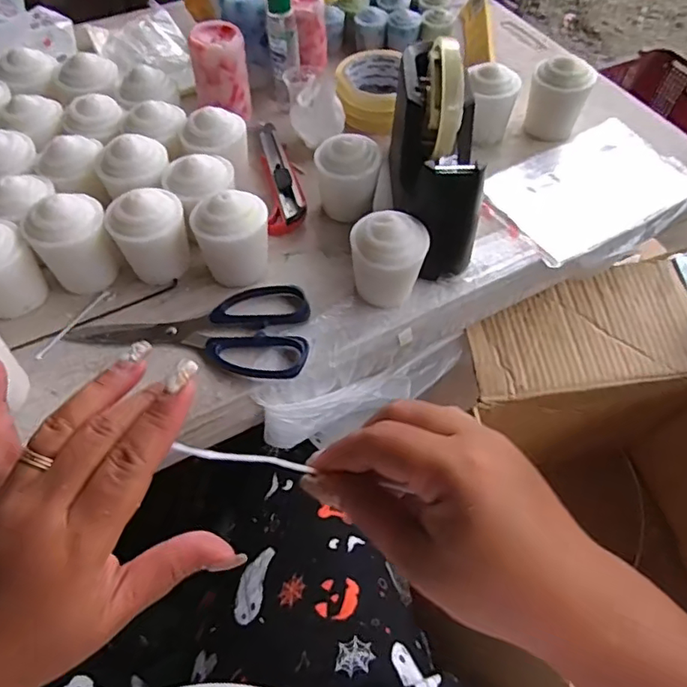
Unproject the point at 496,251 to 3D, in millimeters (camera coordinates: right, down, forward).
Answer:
(133, -80, 470)

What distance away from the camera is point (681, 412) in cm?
59.9

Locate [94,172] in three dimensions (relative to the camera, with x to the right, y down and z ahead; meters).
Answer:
(-0.207, -0.142, 0.449)

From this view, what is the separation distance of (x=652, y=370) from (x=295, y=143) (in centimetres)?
42.4

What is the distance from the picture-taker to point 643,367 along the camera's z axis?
53.9cm

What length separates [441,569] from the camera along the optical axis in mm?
200

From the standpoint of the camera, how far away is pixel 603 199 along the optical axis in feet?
1.643

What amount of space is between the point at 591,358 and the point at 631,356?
0.042m

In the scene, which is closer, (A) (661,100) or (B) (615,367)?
(B) (615,367)

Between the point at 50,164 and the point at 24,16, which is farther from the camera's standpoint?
the point at 24,16

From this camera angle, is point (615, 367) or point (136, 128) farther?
point (615, 367)

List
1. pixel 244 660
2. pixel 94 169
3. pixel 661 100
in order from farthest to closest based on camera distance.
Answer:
pixel 661 100 → pixel 94 169 → pixel 244 660

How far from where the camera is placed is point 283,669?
15.17 inches

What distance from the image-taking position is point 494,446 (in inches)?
8.40

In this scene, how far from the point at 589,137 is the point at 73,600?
57.5 cm

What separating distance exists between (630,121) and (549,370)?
11.54 inches

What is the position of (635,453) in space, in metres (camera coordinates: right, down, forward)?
(0.366, 0.138, 0.680)

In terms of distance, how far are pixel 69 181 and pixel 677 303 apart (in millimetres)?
596

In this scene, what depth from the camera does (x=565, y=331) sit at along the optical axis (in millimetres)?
551

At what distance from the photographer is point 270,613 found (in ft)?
1.363

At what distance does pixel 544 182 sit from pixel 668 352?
8.38 inches

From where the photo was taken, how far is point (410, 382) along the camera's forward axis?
51.6 cm

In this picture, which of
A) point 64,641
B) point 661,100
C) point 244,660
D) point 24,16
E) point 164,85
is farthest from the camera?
point 661,100
